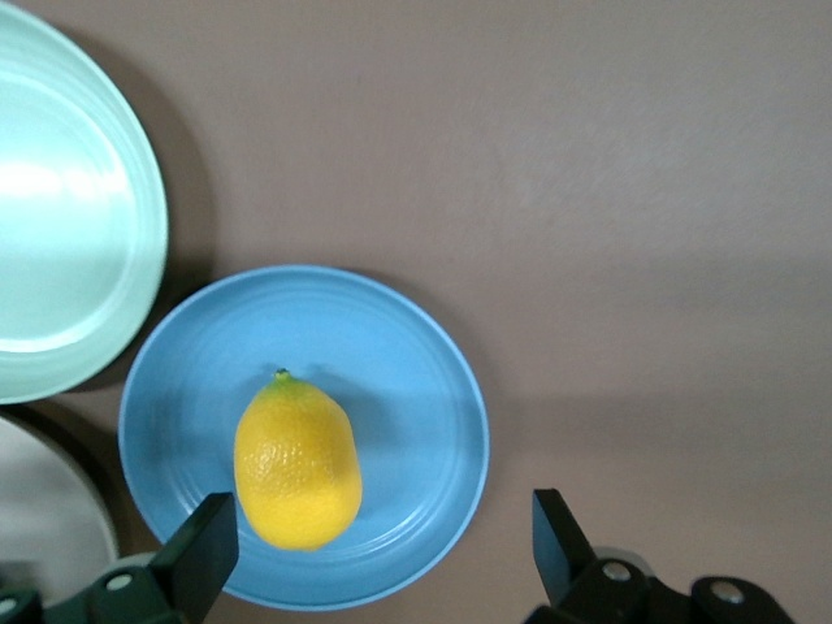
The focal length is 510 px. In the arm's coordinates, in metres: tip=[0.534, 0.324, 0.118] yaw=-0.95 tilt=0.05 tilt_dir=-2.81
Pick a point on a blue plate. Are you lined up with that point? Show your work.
Blue plate: at (416, 377)
Going straight down, the gripper lands at: (400, 388)
Offset right in the image ≈ 0.010 m
Offset up in the image ≈ 0.007 m
Image right, in the arm's axes = (cos(yaw), sin(yaw)) = (cos(-0.95), sin(-0.95)) = (0.582, -0.813)
Image up, in the arm's axes = (-sin(yaw), cos(yaw)) = (0.813, 0.582)
Move = offset right · image right + offset up · image up = 0.010 · (0.582, -0.813) + 0.007 · (0.813, 0.582) = (0.012, -0.004) m
Goal = tip + move = (0.534, 0.324) + (0.012, -0.004) = (0.546, 0.320) m
Length of the move = √(0.012² + (-0.004)²) = 0.013 m
Lined up (within 0.02 m)? 0.013 < 0.02, so yes
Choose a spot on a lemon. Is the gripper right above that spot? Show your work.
Lemon: at (298, 459)
Going straight down, the gripper lands at: (400, 388)
Offset right in the image ≈ -0.045 m
Offset up in the image ≈ -0.018 m
Image right, in the arm's axes = (cos(yaw), sin(yaw)) = (cos(-0.95), sin(-0.95)) = (0.582, -0.813)
Image up, in the arm's axes = (-sin(yaw), cos(yaw)) = (0.813, 0.582)
Move = offset right · image right + offset up · image up = -0.045 · (0.582, -0.813) + (-0.018) · (0.813, 0.582) = (-0.041, 0.026) m
Goal = tip + move = (0.534, 0.324) + (-0.041, 0.026) = (0.493, 0.350) m
Length of the move = √((-0.041)² + 0.026²) = 0.049 m
Lined up (within 0.02 m)? 0.049 ≥ 0.02, so no
